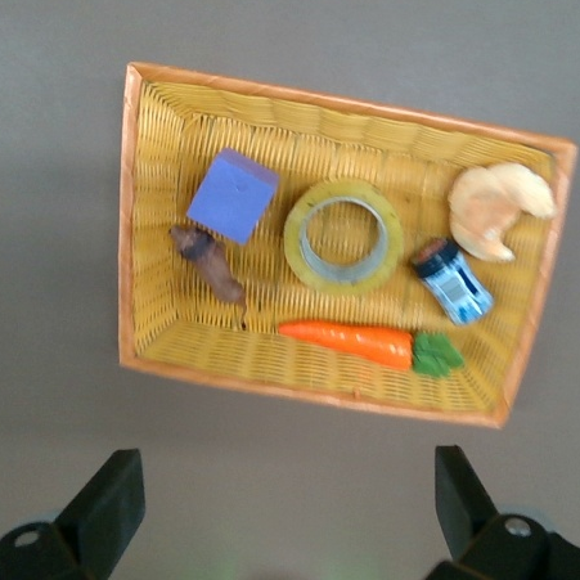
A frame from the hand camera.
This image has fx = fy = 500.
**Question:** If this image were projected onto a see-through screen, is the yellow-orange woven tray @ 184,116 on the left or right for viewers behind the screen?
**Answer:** right

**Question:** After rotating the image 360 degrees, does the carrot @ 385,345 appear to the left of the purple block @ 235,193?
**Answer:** no

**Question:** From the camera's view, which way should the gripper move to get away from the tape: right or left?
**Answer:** left

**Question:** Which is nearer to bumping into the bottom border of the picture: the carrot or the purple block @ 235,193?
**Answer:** the carrot

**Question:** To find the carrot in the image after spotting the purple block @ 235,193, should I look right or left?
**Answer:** right

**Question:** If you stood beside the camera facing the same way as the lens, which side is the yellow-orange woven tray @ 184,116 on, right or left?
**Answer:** left

